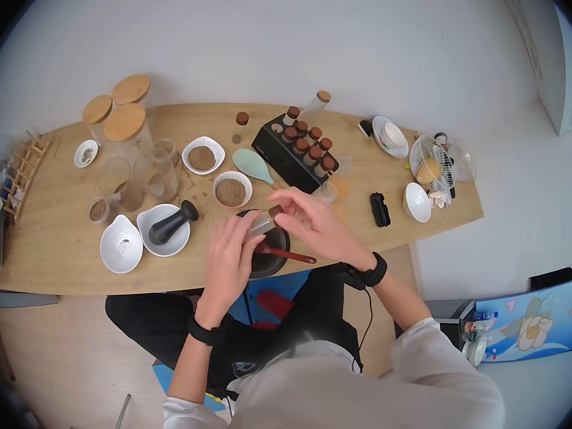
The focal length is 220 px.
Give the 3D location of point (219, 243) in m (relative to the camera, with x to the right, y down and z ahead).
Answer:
(-0.100, 0.044, 0.319)

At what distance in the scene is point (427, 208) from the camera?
67.1cm

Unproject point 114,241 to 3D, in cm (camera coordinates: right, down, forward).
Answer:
(-38.0, 5.8, 37.4)

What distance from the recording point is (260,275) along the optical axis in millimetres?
418

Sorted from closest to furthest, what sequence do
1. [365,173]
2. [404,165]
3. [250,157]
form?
[250,157] → [365,173] → [404,165]

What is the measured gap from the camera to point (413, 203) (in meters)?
0.667

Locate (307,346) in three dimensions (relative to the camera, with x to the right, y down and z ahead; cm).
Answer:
(4.6, 29.8, 43.0)

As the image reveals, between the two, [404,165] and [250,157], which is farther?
[404,165]

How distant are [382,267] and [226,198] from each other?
352 millimetres

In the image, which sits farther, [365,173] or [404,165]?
[404,165]

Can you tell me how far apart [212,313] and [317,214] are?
21.7cm

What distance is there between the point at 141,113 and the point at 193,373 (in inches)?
18.96

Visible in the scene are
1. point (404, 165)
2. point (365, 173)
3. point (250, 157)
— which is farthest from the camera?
point (404, 165)

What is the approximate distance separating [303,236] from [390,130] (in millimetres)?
652

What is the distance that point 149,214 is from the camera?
1.330 feet

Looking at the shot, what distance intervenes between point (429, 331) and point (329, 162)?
1.336ft

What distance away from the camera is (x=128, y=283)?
374mm

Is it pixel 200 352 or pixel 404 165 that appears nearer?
pixel 200 352

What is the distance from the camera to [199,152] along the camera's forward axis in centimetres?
49.1

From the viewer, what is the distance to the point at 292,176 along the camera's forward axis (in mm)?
557

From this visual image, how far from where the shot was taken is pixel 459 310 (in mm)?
864

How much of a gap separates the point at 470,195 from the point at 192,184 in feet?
4.061

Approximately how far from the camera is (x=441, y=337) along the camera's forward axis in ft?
0.826
